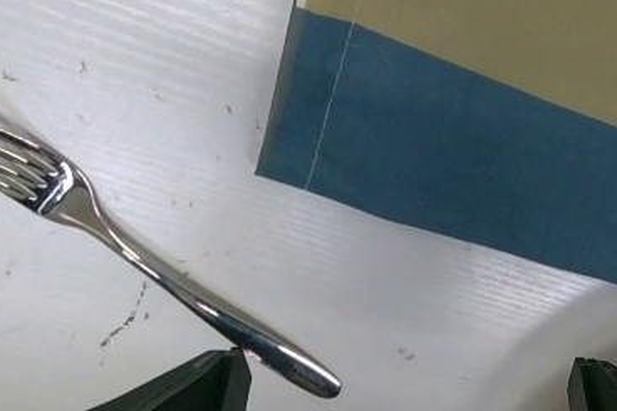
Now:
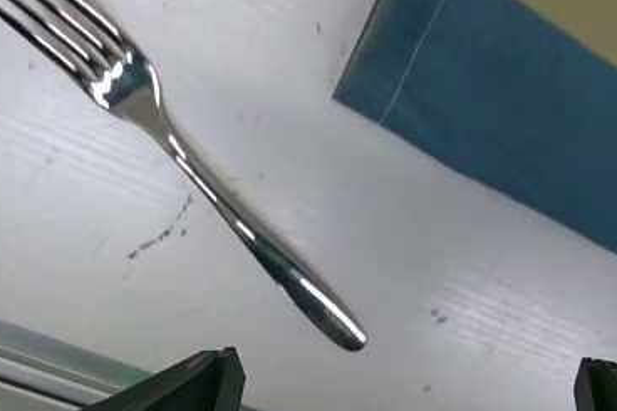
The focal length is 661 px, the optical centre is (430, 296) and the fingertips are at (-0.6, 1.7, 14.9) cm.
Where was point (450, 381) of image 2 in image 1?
out of view
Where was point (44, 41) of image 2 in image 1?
out of view
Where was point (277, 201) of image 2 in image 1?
[227, 273]
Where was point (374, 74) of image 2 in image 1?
[289, 145]
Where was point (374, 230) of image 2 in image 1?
[326, 286]
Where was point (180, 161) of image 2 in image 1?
[126, 254]
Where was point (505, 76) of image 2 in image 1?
[420, 124]
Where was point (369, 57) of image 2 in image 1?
[281, 131]
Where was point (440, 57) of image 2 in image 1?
[351, 118]
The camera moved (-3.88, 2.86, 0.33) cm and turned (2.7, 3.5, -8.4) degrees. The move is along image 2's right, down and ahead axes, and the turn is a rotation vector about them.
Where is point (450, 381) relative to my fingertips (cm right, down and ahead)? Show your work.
Match in image 1: out of view, so can't triangulate
Estimated depth ≈ 32.0 cm
Right of the camera = (x - centre x) · depth / focal length = (450 - 430) · 32.0 / 661 = 1.0 cm
Down from the camera = (y - centre y) · depth / focal length = (381 - 296) · 32.0 / 661 = 4.1 cm
From the fingertips = (right, down, depth) - fingertips = (1.0, 4.1, 32.0) - (-0.6, 1.7, 14.9) = (1.6, 2.4, 17.1) cm
Between the fingers? no
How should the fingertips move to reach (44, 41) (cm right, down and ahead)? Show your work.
Match in image 1: out of view, so can't triangulate
Estimated depth ≈ 23.3 cm
Right of the camera ≈ -13.8 cm
Down from the camera ≈ -9.1 cm
From the fingertips = (right, down, depth) - fingertips = (-13.8, -9.1, 23.3) - (-0.6, 1.7, 14.9) = (-13.2, -10.8, 8.4) cm
Between the fingers? no
